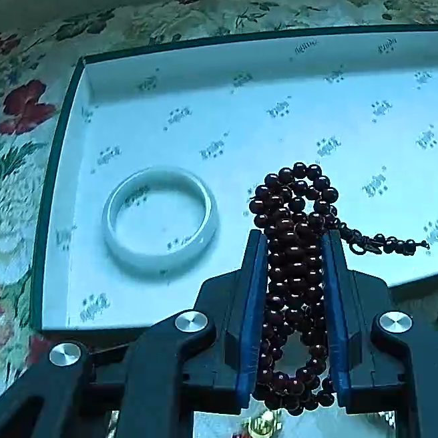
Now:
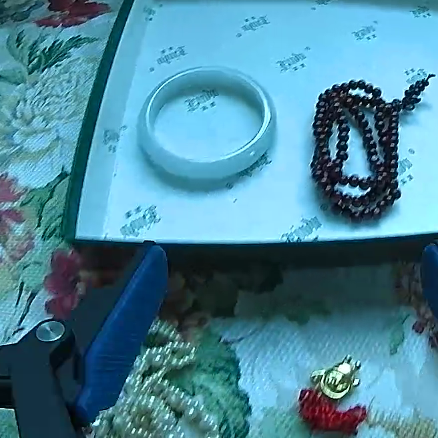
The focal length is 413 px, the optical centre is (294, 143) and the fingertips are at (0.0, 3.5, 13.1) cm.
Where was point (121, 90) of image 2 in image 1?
[69, 193]
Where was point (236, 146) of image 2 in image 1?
[187, 236]
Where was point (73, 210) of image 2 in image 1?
[37, 303]
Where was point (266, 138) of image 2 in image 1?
[210, 225]
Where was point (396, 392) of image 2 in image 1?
[318, 432]
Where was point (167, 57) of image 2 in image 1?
[105, 157]
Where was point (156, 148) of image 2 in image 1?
[118, 244]
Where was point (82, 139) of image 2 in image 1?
[38, 241]
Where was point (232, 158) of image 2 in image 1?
[187, 247]
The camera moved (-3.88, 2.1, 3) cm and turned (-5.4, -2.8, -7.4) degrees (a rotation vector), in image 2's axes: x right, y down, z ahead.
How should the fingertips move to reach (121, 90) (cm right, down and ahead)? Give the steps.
Match in image 1: (69, 193)
Lens distortion: too large to triangulate
Estimated depth ≈ 20.6 cm
Right of the camera ≈ -9.3 cm
Down from the camera ≈ -2.8 cm
Offset = (right, down, depth) - fingertips = (-9.3, -2.8, 20.6) - (0.0, 3.5, 13.1) = (-9.3, -6.3, 7.5) cm
Between the fingers? no
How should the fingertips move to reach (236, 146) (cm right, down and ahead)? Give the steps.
Match in image 1: (187, 236)
Lens distortion: too large to triangulate
Estimated depth ≈ 20.2 cm
Right of the camera = (x - centre x) × depth / focal length = (236 - 294) × 20.2 / 413 = -2.8 cm
Down from the camera = (y - centre y) × depth / focal length = (146 - 143) × 20.2 / 413 = 0.1 cm
Offset = (right, down, depth) - fingertips = (-2.8, 0.1, 20.2) - (0.0, 3.5, 13.1) = (-2.8, -3.4, 7.1) cm
Between the fingers? no
